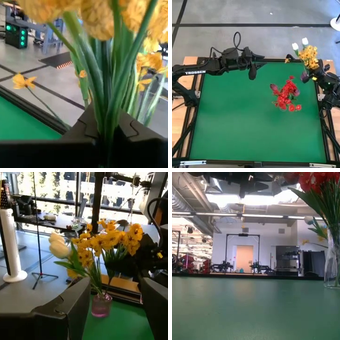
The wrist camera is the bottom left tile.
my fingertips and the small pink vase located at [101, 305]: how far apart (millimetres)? From the fingertips, the distance to the small pink vase located at [101, 305] comes to 415 mm.
